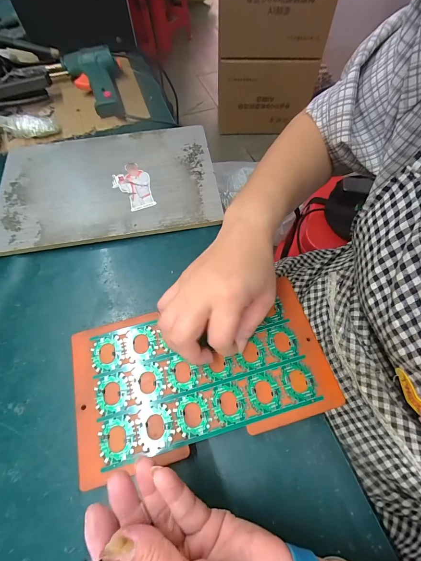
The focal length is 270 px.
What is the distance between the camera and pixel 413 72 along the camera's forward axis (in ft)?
0.639

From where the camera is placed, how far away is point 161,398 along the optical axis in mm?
244

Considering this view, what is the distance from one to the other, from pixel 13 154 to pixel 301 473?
1.790 ft

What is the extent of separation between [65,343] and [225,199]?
0.743 metres

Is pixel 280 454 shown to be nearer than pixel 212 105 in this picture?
Yes

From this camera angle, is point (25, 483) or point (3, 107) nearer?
point (25, 483)

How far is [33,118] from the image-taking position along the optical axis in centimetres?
41.8

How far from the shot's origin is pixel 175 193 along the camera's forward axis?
37.1 cm

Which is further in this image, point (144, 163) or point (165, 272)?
point (144, 163)

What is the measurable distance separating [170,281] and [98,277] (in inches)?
3.44

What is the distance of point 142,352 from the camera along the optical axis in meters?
0.266

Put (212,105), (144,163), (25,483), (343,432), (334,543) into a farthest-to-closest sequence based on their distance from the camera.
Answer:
(212,105) → (144,163) → (343,432) → (25,483) → (334,543)

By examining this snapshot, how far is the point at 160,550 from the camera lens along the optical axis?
14.4 centimetres

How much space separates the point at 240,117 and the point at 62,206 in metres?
1.314

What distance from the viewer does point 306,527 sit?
0.677ft

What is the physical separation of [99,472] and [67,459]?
1.60 inches

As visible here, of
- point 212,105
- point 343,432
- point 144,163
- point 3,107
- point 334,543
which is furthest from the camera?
point 212,105

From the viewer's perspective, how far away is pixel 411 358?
7.76 inches

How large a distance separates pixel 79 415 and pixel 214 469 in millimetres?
132

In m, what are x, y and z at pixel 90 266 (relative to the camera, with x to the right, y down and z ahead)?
(-0.147, -0.016, 0.335)

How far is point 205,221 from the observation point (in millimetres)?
350

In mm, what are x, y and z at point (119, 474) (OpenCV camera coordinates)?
(-57, 122, 165)

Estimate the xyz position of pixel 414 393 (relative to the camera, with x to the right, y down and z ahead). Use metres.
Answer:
(0.162, 0.090, 0.206)
